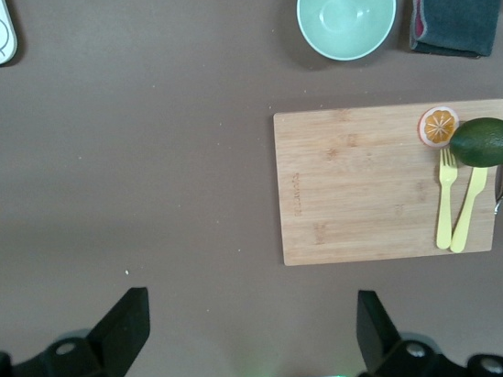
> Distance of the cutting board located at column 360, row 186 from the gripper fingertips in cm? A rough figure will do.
39 cm.
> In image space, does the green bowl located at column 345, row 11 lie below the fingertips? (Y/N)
N.
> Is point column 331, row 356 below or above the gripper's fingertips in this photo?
Below.
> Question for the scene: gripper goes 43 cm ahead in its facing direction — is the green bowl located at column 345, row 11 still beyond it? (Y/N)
N.
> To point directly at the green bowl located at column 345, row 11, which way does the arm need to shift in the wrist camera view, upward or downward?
Up.
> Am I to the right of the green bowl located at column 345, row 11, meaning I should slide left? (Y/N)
N.
